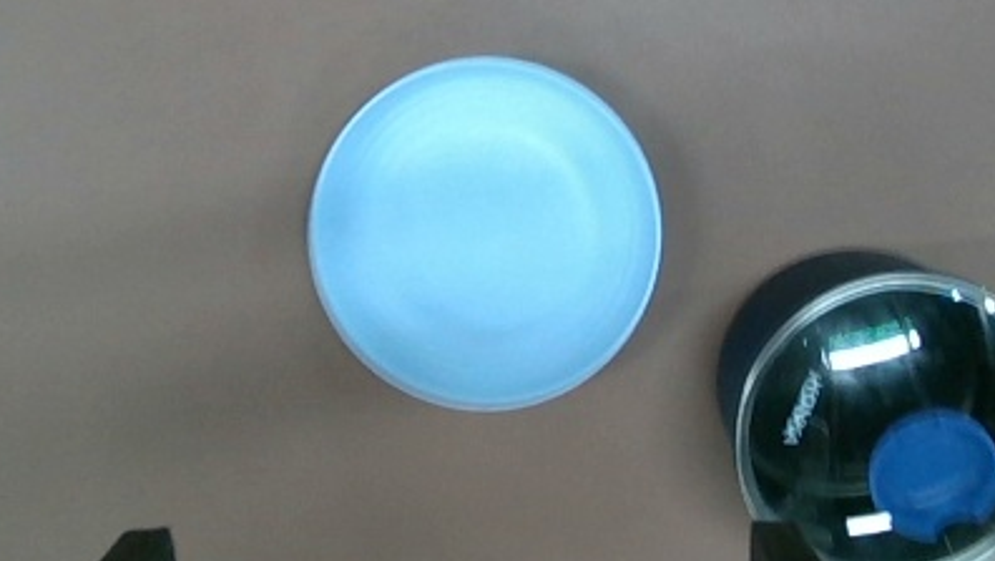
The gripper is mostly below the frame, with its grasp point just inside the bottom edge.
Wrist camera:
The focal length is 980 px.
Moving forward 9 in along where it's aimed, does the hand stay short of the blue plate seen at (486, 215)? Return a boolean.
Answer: true
